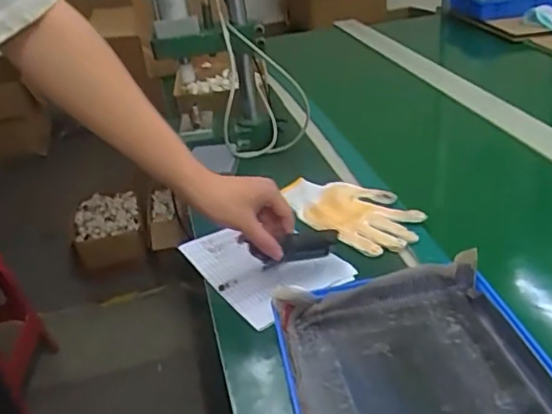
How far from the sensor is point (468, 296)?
598mm

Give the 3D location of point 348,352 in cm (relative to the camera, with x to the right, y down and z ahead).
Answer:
(7.5, 15.1, 56.7)

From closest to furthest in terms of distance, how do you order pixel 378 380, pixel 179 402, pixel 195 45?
pixel 378 380
pixel 195 45
pixel 179 402

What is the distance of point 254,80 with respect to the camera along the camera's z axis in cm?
105.1

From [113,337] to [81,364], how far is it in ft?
0.430

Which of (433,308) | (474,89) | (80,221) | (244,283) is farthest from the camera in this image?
(80,221)

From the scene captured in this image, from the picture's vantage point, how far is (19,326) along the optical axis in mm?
1674

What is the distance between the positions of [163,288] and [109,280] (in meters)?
0.242

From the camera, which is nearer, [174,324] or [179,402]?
[179,402]

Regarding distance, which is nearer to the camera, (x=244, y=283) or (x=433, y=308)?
(x=433, y=308)

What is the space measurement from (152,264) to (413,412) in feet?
5.206

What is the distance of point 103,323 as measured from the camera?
1.957m

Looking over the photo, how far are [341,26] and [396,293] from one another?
4.370 ft

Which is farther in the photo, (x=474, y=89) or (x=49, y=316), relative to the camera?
(x=49, y=316)

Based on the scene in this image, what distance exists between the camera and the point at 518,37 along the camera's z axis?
1526 mm

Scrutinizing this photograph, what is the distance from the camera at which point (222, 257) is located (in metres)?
0.763

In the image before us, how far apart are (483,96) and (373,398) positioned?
2.651 feet

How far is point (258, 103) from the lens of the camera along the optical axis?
1069 mm

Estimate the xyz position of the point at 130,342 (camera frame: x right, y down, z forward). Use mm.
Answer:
(-486, 455, 1870)

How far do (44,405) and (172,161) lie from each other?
55.25 inches

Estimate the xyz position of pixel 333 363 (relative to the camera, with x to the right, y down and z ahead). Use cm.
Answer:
(5.9, 15.8, 55.7)

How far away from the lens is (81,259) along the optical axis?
208.2 cm

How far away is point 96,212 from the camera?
2.127 meters
